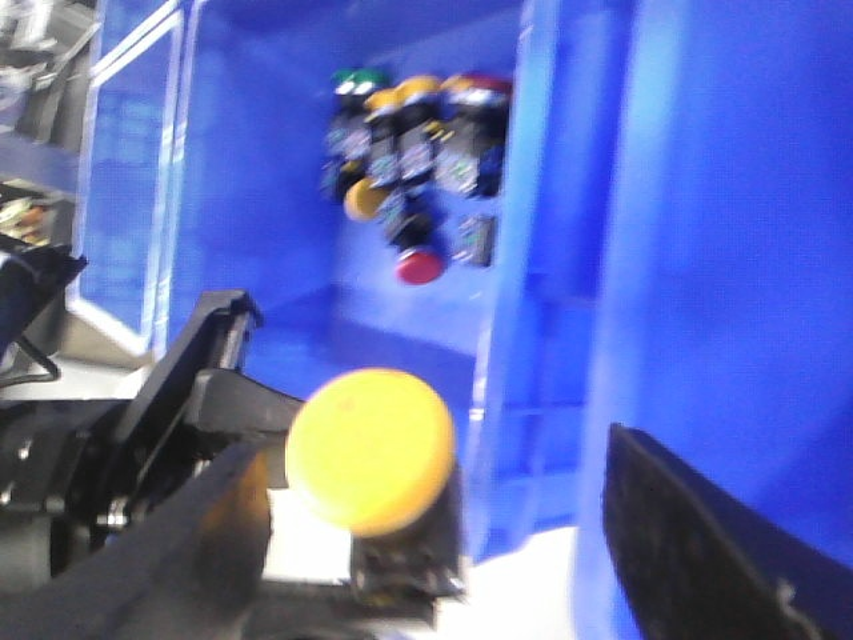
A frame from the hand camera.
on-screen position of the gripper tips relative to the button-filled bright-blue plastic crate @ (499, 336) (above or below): below
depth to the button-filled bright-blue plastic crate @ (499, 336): 0.242 m
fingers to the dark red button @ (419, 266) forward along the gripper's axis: 0.384 m
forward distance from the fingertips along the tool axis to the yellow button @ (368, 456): 0.024 m
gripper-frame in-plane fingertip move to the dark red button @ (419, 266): 0.009 m to the left, 0.078 m down
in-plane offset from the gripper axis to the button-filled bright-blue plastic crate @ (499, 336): 0.024 m to the right, 0.025 m down
